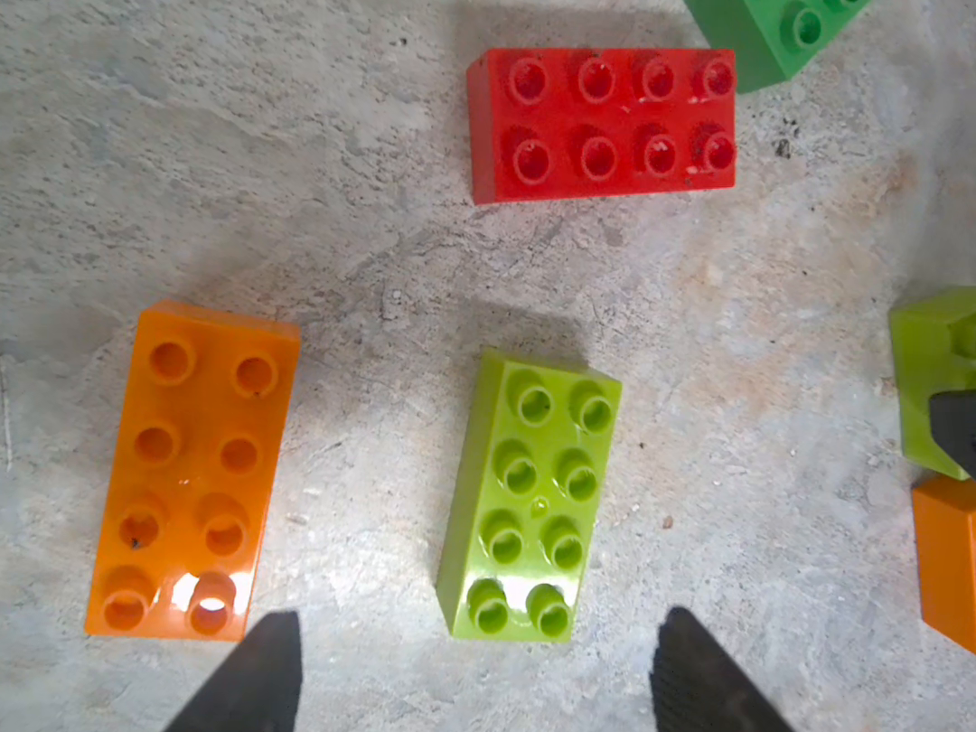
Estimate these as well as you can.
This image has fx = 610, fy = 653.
Q1. If the image were flipped top to bottom before planning, on which side, left or right, would the orange brick at <216, 363> appear?
A: right
B: left
A1. B: left

Q2. For the orange brick at <216, 363> to come late in a sideways sweep across the picture, which side should the sweep start on, right or left?
A: right
B: left
A2. A: right

